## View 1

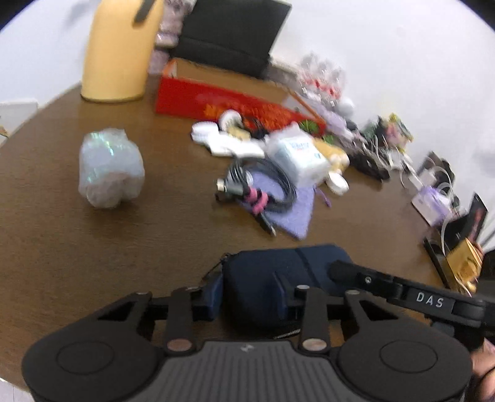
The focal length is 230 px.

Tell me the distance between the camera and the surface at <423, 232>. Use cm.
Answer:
About 45.7 centimetres from the camera.
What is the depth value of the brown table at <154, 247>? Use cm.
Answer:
It's 17.8 centimetres away.
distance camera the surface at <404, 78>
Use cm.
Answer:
Looks like 65.5 centimetres.
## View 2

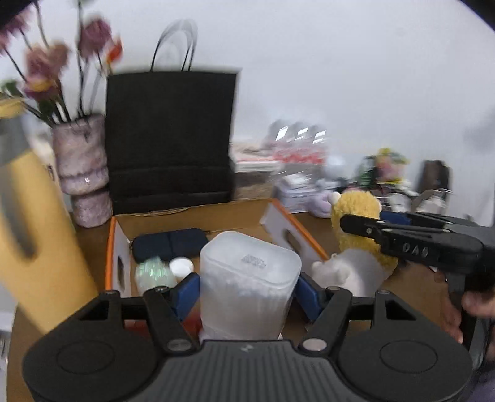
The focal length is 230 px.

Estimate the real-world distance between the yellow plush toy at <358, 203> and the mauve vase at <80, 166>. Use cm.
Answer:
46.4 centimetres or so.
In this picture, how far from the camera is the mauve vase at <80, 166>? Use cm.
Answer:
The mauve vase at <80, 166> sits about 34.8 centimetres away.
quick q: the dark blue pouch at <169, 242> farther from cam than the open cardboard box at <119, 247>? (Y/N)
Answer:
Y
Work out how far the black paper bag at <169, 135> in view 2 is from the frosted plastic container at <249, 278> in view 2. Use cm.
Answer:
It's about 37.6 centimetres.
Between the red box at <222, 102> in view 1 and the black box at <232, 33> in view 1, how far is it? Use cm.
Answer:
That's roughly 32.0 centimetres.
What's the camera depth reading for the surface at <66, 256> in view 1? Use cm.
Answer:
About 13.8 centimetres from the camera.
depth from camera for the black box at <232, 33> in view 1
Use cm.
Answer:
It's 46.1 centimetres away.
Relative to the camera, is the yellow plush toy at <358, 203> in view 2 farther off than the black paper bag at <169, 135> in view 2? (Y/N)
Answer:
N
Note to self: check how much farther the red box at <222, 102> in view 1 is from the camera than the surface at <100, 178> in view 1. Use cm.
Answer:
Something like 20.0 centimetres.
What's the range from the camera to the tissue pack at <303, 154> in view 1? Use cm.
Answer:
About 29.8 centimetres from the camera.
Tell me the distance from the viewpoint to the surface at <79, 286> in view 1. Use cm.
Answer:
It's 12.9 centimetres away.
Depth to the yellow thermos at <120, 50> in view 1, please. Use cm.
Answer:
Roughly 25.9 centimetres from the viewpoint.
